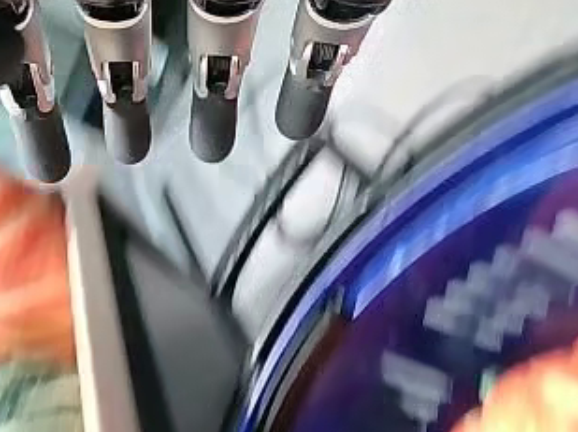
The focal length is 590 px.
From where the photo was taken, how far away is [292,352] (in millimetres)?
310

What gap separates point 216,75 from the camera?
0.157 meters

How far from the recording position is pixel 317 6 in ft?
0.439

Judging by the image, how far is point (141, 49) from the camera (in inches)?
5.61

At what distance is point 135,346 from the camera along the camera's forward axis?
0.374 metres

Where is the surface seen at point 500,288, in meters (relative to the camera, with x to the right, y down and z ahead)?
(0.103, 0.038, 0.315)

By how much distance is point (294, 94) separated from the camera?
0.558 ft

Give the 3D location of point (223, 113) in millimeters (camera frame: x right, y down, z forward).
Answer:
(-19, -29, 172)

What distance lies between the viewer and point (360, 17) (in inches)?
5.37

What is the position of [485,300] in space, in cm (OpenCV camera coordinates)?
(9.8, 4.4, 31.9)

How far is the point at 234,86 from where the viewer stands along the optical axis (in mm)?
163

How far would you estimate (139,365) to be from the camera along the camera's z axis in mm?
362
